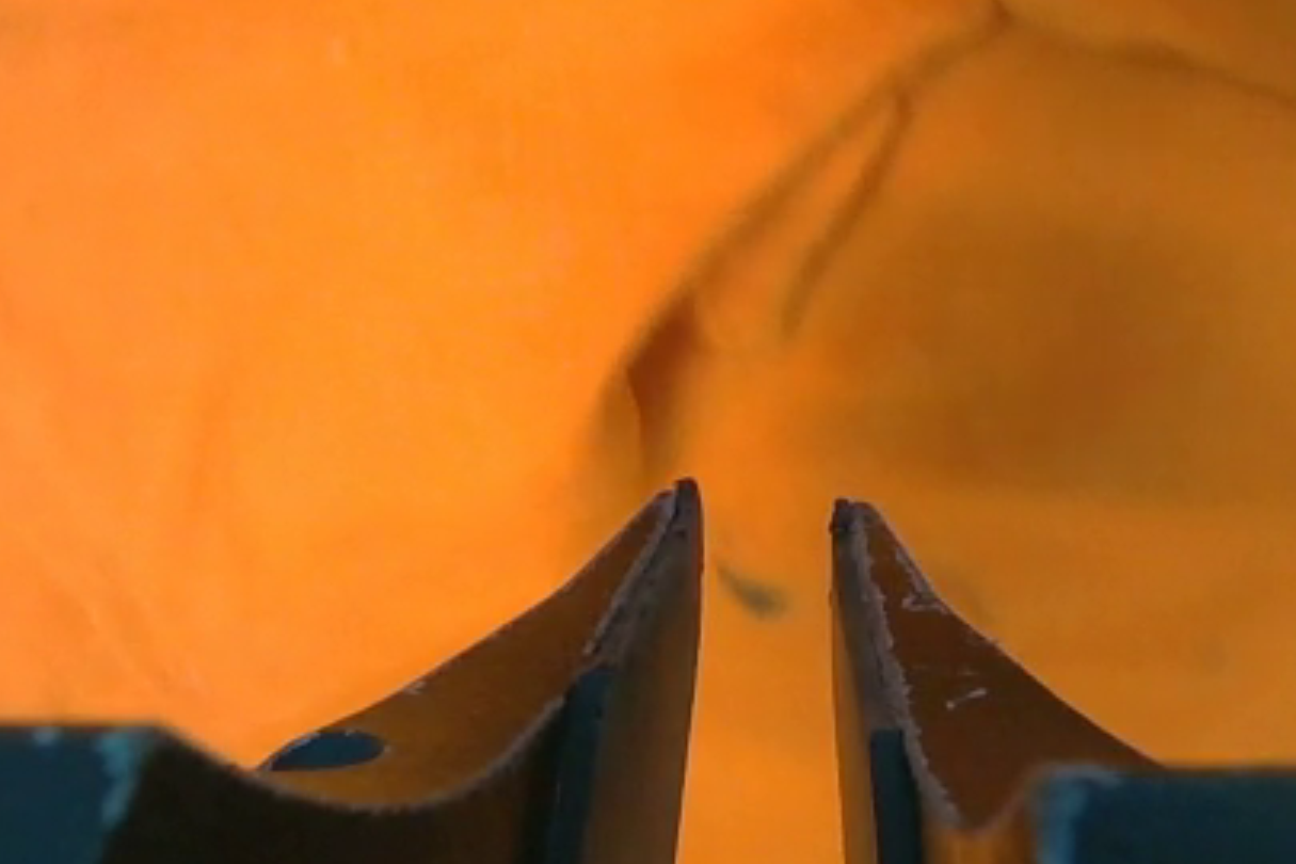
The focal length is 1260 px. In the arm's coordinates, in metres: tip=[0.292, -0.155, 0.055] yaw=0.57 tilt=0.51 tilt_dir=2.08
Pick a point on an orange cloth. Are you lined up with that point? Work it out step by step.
Orange cloth: pixel (1179, 104)
Spot straight below the gripper: (769, 390)
Gap right in the image ≈ 0.056 m
Gap up in the image ≈ 0.043 m
Image right, in the arm's axes = (cos(yaw), sin(yaw)) = (cos(0.57), sin(0.57)) = (0.842, 0.540)
Image up, in the arm's axes = (-sin(yaw), cos(yaw)) = (-0.540, 0.842)
Move = gap right × image right + gap up × image up = 0.056 × (0.842, 0.540) + 0.043 × (-0.540, 0.842) = (0.024, 0.066) m
Target = tip + move = (0.292, -0.155) + (0.024, 0.066) = (0.316, -0.089) m
Distance to move = √(0.024² + 0.066²) = 0.070 m
Lined up (within 0.02 m)? 0.070 ≥ 0.02, so no
